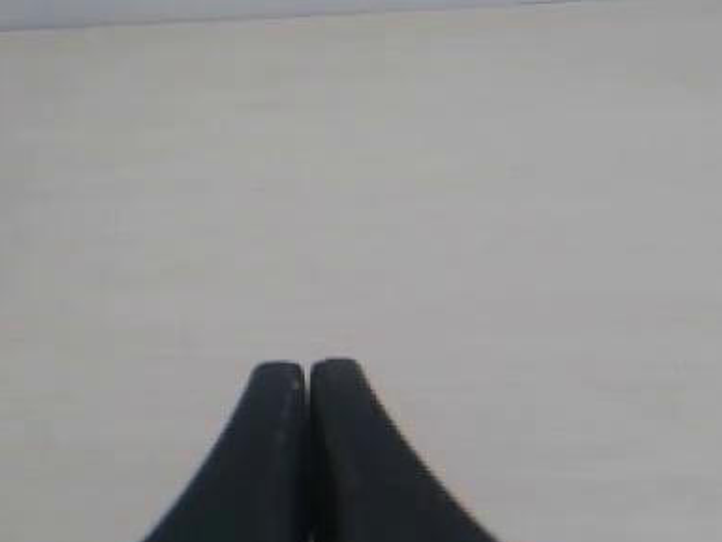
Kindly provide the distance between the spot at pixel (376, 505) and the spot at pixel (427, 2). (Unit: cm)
It comes to 64 cm.
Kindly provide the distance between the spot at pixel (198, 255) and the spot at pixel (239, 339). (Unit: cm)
It comes to 7 cm.
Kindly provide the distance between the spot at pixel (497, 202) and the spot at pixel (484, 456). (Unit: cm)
It comes to 17 cm.
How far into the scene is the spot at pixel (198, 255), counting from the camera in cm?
The spot at pixel (198, 255) sits about 45 cm away.
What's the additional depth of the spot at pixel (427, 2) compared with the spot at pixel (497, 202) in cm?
20 cm more distance.
